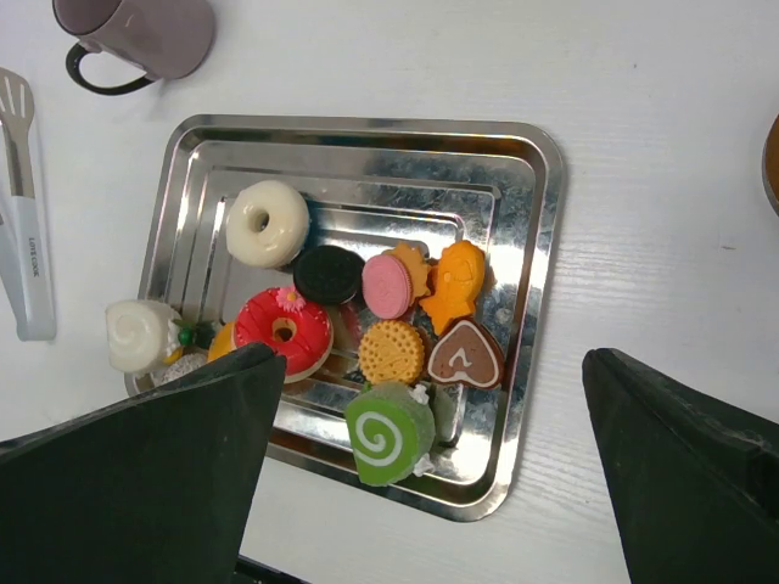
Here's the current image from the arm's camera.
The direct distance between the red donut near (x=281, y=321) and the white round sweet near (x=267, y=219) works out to 0.087 m.
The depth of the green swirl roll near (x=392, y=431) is 0.321 m.
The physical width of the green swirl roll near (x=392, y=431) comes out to 0.054 m.
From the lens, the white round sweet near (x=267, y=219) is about 0.403 m away.
